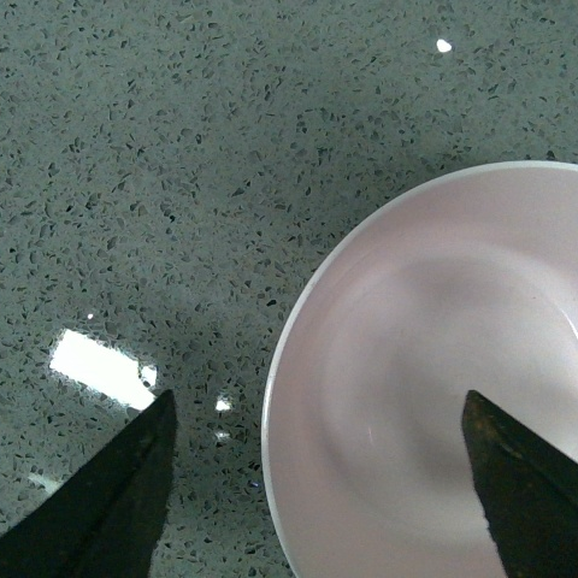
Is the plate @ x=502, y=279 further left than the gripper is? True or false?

False

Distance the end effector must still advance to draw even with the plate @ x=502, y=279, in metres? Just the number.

0.049

